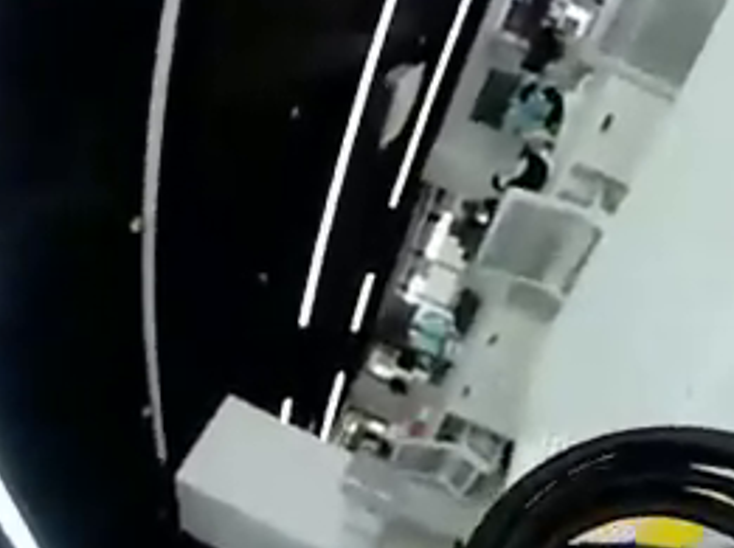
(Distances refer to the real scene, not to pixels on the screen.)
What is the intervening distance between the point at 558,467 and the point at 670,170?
706 millimetres

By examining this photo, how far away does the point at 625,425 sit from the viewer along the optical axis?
49.3 centimetres

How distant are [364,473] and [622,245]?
4.00 m

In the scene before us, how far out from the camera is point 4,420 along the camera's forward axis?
3.08 meters

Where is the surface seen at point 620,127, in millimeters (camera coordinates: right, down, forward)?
(1026, -628, 2256)

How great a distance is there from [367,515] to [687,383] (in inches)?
180.58

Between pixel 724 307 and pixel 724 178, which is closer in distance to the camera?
pixel 724 307

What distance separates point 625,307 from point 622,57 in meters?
1.09

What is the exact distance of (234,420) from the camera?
5179mm

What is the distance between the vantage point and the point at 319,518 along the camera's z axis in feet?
15.00

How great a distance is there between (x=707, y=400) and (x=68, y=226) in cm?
334.2

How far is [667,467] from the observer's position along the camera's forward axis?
0.392 feet

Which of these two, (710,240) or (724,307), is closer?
(724,307)

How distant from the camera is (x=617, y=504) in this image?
119 millimetres

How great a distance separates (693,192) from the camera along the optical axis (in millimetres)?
571

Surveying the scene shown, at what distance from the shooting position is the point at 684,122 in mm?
725

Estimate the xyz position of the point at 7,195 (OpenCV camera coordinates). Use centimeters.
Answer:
(-178.1, -40.8, 251.1)

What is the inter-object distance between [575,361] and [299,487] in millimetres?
4380

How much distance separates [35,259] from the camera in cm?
289.9

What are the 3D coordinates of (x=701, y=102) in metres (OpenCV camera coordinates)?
(0.431, -0.238, 0.673)
